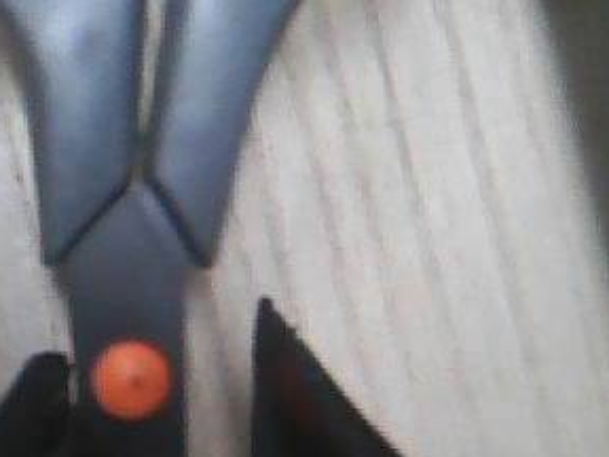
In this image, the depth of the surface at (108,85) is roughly 11.4 centimeters.
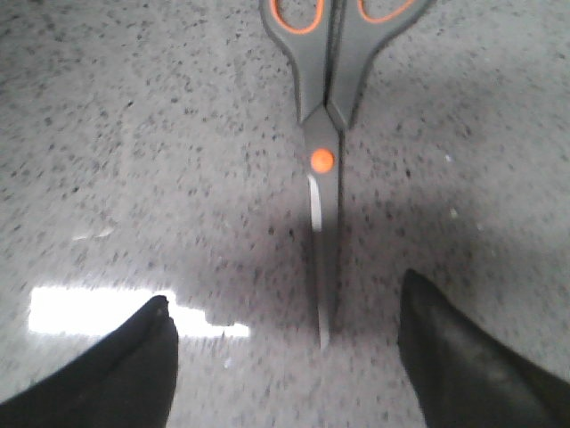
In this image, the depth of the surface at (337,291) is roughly 19.5 centimeters.
